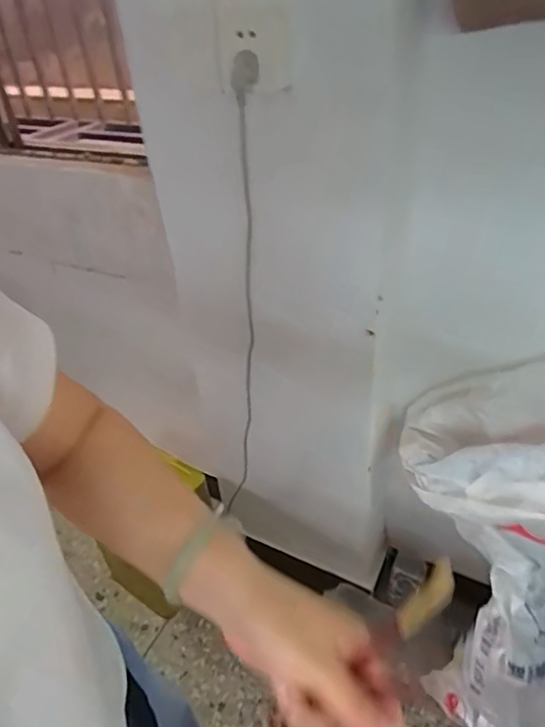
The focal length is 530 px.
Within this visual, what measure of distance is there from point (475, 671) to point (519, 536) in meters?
0.282

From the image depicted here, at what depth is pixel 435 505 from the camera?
3.028 ft

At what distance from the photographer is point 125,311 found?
4.346ft

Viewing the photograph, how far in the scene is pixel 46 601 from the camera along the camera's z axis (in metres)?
0.273

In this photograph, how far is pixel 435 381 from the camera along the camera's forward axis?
40.61 inches

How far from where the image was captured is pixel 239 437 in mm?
1348

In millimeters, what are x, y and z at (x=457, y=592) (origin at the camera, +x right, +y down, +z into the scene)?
(454, 561, 1304)

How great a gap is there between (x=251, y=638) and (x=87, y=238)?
1.128m

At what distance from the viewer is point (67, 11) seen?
156.2cm

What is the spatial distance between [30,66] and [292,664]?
6.340ft

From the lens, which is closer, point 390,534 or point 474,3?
point 474,3

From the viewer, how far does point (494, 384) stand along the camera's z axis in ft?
3.107

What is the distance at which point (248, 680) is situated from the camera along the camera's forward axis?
1.280 meters

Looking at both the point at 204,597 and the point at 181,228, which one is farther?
the point at 181,228

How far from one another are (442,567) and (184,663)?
2.241ft

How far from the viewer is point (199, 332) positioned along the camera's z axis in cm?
126.1

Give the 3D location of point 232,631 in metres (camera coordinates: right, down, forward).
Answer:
(-0.025, 0.168, 0.333)

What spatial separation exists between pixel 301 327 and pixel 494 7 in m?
0.494

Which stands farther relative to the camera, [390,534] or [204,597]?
[390,534]

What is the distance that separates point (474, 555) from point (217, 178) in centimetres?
104.8

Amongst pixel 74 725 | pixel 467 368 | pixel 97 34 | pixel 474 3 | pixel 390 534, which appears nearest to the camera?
pixel 74 725

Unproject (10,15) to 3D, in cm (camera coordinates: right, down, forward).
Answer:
(-79.3, -105.2, 160.7)

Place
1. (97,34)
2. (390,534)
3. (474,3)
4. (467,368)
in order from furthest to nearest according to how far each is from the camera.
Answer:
(97,34)
(390,534)
(467,368)
(474,3)
